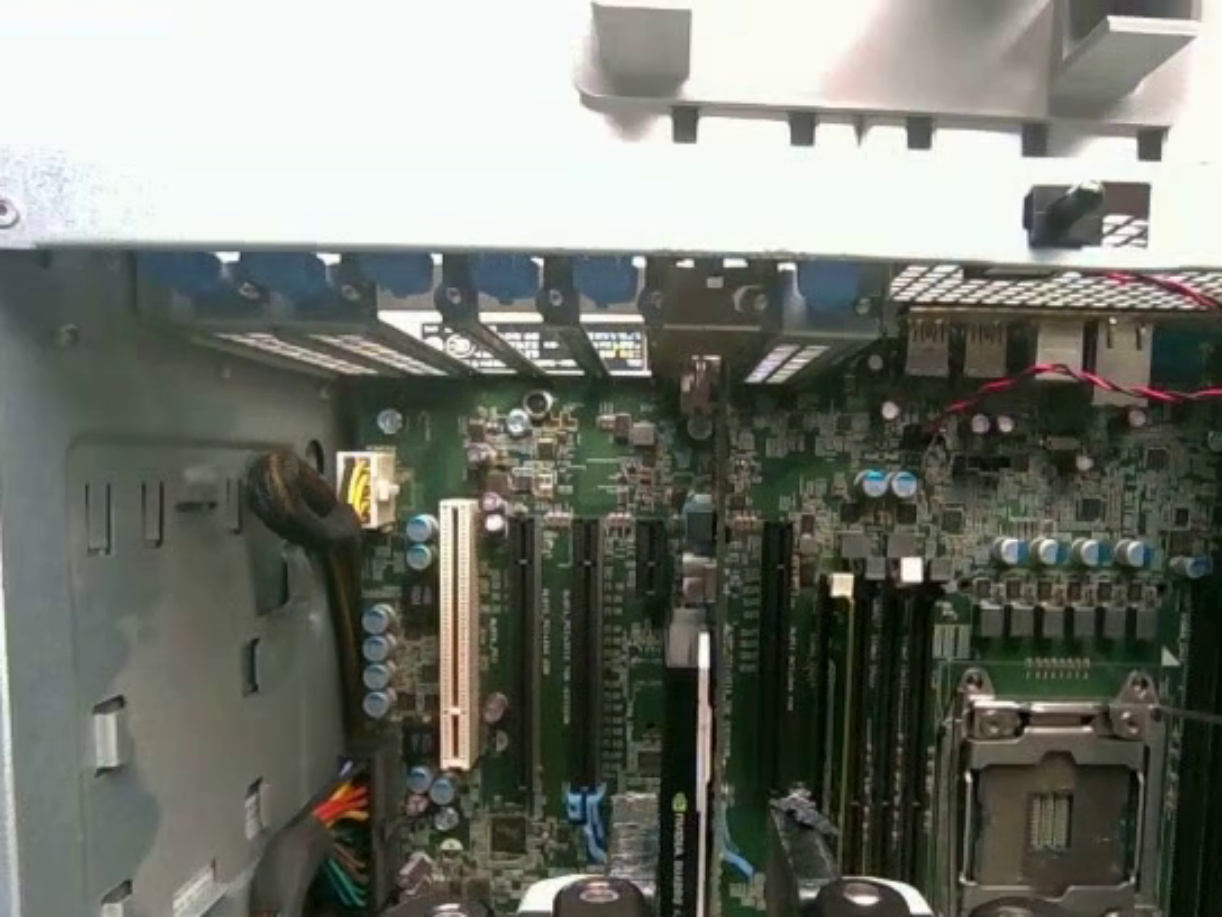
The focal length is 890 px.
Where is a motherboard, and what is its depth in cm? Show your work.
Position in the image: (872, 601)
Edges: (404, 739), (1187, 666)
Span in the image = √((1187 − 404)² + (739 − 666)²) = 786 px
Physical span ≈ 26.2 cm
Depth = focal length × physical span ÷ span in the image = 890 × 26.2 ÷ 786 = 29.7 cm
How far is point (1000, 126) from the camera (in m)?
0.297
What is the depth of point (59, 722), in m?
0.159
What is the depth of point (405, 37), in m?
0.289
